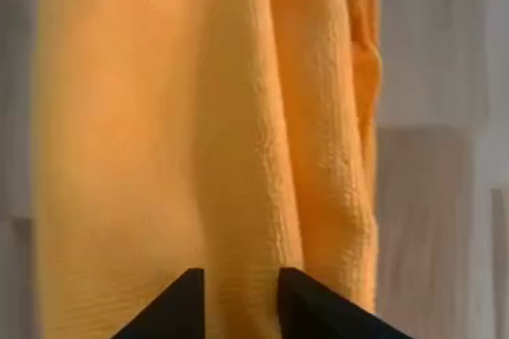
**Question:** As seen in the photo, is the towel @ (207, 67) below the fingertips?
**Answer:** Nope.

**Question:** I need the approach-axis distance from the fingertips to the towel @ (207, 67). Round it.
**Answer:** Approximately 5 cm.

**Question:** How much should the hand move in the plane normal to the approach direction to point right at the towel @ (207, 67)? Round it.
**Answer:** Left 1 cm, up 5 cm.

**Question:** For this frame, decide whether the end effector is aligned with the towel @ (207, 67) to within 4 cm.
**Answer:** nope

